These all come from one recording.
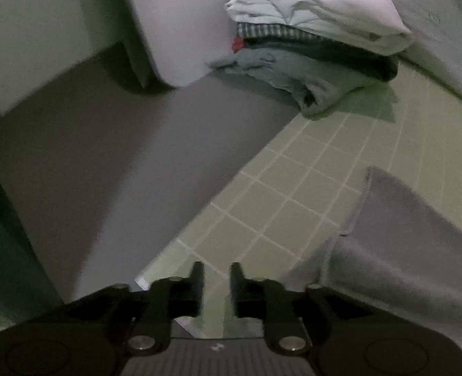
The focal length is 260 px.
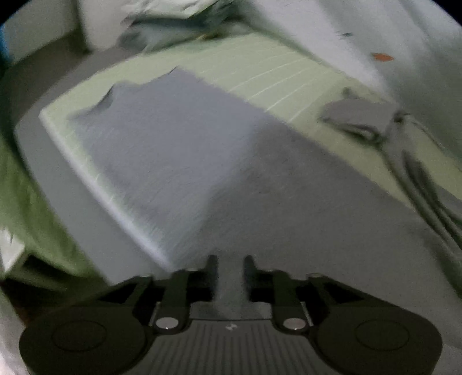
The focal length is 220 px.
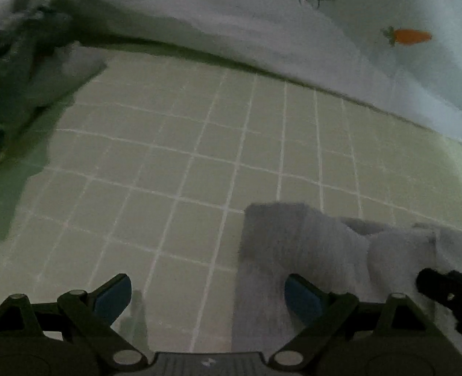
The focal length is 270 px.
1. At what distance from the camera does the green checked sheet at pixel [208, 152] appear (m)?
0.232
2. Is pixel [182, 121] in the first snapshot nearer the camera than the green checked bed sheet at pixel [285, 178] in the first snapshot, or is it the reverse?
green checked bed sheet at pixel [285, 178] in the first snapshot
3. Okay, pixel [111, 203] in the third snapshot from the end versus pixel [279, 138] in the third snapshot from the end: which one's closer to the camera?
pixel [111, 203] in the third snapshot from the end
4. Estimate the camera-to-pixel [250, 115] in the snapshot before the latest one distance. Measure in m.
0.288
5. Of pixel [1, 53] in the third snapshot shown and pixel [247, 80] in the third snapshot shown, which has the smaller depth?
pixel [1, 53] in the third snapshot shown
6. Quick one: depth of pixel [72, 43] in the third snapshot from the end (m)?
0.288
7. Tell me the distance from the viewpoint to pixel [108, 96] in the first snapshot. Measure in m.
0.334
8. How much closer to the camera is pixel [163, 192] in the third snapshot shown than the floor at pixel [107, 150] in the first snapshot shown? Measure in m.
0.078
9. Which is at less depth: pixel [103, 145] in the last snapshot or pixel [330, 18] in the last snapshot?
pixel [103, 145] in the last snapshot
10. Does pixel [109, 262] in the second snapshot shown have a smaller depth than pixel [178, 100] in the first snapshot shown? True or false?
true
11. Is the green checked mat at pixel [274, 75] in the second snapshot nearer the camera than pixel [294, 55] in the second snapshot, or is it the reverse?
green checked mat at pixel [274, 75] in the second snapshot
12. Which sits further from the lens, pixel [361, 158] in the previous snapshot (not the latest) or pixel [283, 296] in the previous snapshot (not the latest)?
pixel [361, 158] in the previous snapshot (not the latest)
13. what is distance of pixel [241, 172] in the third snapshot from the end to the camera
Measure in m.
0.247
